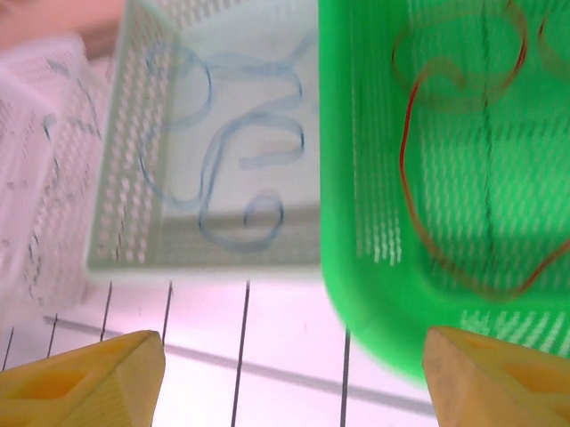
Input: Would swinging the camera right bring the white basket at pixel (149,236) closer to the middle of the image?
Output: no
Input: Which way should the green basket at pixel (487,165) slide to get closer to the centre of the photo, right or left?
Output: left
